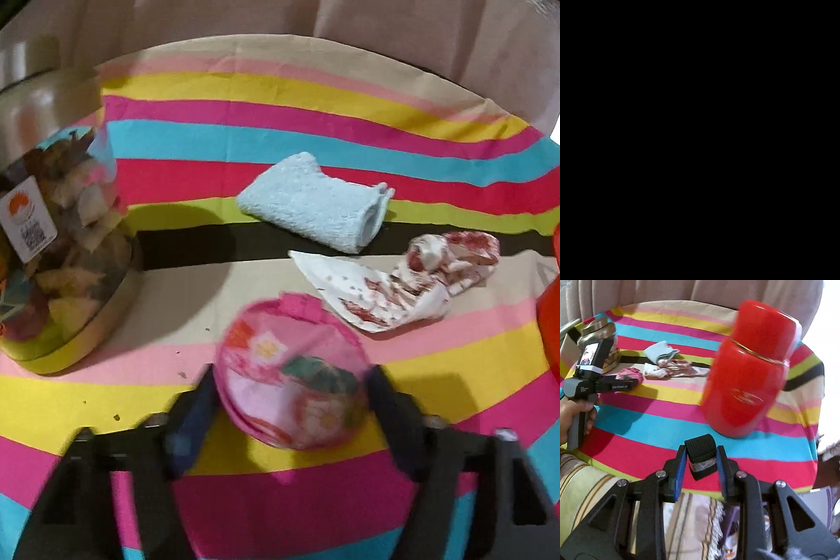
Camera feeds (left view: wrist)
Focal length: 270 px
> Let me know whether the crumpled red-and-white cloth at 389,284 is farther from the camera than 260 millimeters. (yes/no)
no
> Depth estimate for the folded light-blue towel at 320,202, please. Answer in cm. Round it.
Maybe 19 centimeters.
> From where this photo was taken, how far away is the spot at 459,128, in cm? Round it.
34 centimeters, roughly.
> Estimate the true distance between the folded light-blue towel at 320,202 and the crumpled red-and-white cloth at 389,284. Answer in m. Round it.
About 0.08 meters apart.
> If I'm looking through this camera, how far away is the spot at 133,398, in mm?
Estimated at 112 millimeters.
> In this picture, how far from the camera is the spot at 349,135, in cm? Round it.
It's roughly 33 centimeters from the lens.
